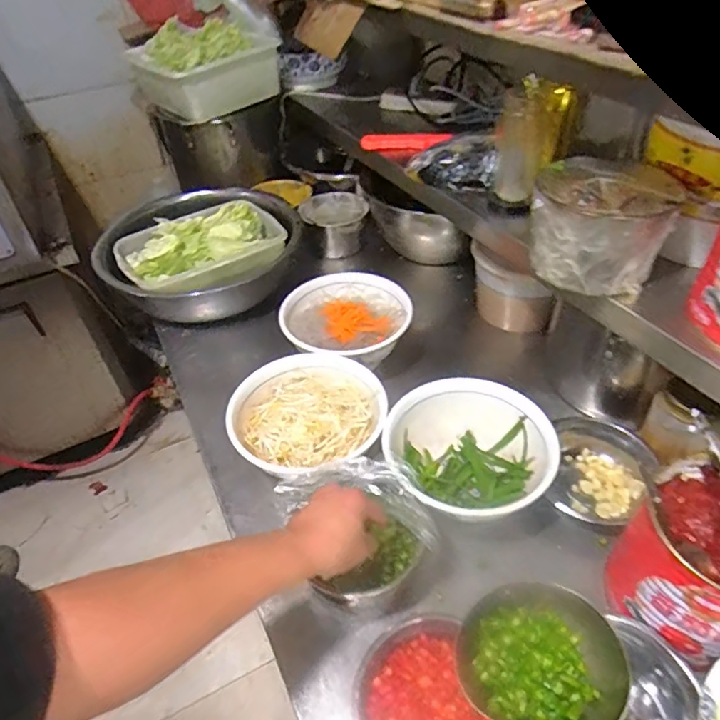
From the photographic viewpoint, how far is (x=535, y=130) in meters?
0.75

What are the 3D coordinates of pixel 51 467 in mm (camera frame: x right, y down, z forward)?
(-960, 334, 1711)

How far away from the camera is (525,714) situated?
18.76 inches

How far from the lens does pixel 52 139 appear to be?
179.9 centimetres

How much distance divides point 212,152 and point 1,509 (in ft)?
4.40

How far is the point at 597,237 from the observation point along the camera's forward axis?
600 mm

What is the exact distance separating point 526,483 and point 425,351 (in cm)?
36.6

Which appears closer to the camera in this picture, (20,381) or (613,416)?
(613,416)

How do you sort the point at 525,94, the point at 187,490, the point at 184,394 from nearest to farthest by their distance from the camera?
the point at 525,94 < the point at 184,394 < the point at 187,490

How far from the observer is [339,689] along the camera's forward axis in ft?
1.92

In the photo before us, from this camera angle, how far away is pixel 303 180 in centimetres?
129.2

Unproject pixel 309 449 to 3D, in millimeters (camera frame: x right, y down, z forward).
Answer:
(-67, 118, 726)

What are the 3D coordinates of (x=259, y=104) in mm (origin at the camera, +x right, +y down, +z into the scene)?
(-225, -573, 1233)

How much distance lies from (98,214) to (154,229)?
4.778 feet

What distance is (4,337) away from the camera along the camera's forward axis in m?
1.44

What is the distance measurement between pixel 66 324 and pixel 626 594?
145.7 centimetres

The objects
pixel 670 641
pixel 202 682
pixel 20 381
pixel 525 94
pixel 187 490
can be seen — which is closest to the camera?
pixel 670 641

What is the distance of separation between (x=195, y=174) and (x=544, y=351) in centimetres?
93.8

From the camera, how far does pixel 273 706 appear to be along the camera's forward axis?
1288 mm

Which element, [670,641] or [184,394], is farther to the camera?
[184,394]

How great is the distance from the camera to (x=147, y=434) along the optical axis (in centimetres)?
192.3

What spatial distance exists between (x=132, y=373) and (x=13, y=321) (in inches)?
14.25

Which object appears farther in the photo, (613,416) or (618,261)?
(613,416)
